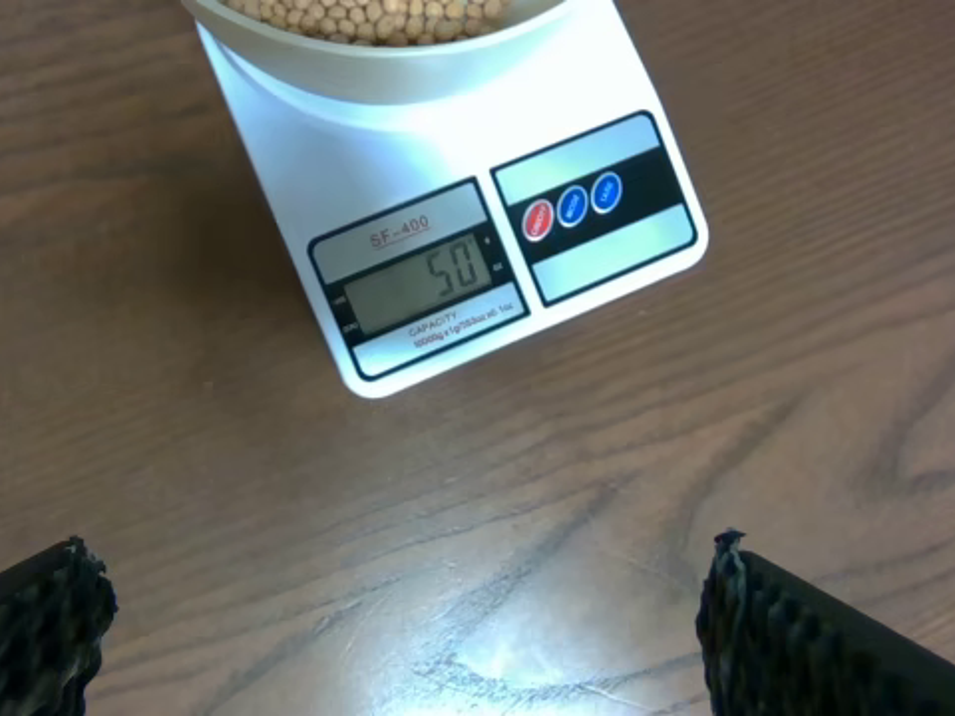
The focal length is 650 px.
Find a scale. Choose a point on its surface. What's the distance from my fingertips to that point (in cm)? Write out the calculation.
Where the fingertips would meet: pixel (401, 587), depth ≈ 9.5 cm
Scale: pixel (490, 207), depth ≈ 23.8 cm
Forward = object depth - fingertip depth = 23.8 - 9.5 = 14.3 cm
Right of the fingertips ≈ 3.1 cm
Down from the fingertips ≈ -8.9 cm
Straight-line distance = √(forward² + right² + down²) = √(14.3² + 3.1² + (-8.9)²) = 17.1 cm
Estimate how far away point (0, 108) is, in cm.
25.1
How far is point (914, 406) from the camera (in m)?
0.259
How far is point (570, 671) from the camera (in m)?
0.242
